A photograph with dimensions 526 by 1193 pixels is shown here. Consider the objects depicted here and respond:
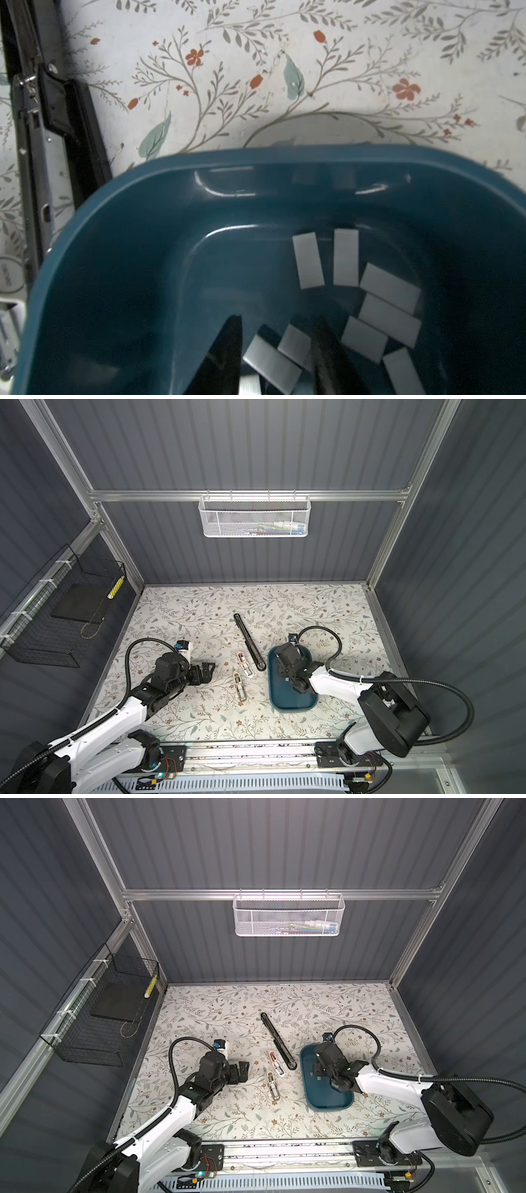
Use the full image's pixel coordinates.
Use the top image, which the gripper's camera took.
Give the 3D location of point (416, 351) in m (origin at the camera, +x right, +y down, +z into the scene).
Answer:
(0.073, 0.068, 0.117)

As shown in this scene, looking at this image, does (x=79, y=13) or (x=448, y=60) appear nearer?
(x=448, y=60)

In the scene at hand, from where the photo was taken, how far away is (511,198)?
0.220 ft

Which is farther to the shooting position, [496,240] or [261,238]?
[261,238]

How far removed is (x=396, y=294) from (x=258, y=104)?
126mm

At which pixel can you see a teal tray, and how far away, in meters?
(281,155), 0.080 meters

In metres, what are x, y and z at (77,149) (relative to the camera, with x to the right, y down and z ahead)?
(-0.109, -0.027, 0.154)

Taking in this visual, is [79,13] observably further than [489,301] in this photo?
Yes

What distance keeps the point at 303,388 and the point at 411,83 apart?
0.17 metres

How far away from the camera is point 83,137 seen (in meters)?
0.16

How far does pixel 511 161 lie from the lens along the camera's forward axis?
0.420 feet

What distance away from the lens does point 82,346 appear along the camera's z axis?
0.318ft

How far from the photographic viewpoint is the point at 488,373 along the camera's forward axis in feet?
0.32

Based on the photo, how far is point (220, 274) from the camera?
13.8 cm

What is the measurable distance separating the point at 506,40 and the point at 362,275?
0.520 feet

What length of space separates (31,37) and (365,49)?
0.21m

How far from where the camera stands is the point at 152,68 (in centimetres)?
17.5

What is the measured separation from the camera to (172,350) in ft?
0.44
